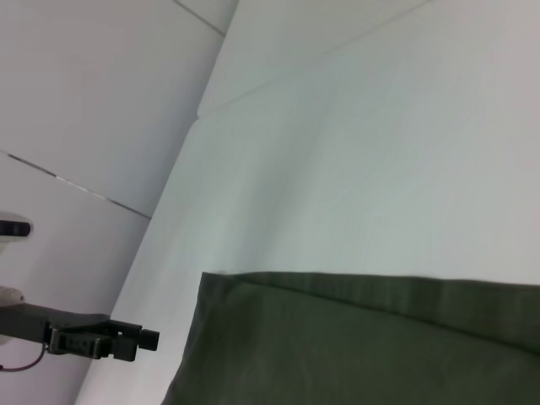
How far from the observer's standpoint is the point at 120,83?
97.5 centimetres

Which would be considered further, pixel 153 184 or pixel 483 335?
pixel 153 184

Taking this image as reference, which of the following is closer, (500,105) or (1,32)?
(500,105)

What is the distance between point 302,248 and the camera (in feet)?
1.62

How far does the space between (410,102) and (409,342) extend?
0.22 meters

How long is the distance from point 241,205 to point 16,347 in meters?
0.51

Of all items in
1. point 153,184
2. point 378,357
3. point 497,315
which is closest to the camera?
point 497,315

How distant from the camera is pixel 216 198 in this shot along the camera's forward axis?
72.7 cm

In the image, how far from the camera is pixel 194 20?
3.449 feet

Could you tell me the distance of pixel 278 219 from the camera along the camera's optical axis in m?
0.56

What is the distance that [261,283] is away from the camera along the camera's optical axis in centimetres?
49.2

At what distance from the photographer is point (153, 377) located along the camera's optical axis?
64.5 centimetres

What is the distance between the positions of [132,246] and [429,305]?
756mm

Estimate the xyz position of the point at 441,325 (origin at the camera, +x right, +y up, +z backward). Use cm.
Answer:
(10.4, -7.6, -32.1)

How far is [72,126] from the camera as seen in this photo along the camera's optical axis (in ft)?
3.06

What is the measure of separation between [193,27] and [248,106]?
1.192ft

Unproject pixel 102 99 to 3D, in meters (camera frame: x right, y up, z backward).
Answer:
(-0.322, 0.196, -0.959)

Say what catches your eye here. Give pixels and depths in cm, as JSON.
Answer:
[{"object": "shirt", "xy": [363, 346], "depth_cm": 36.4}]
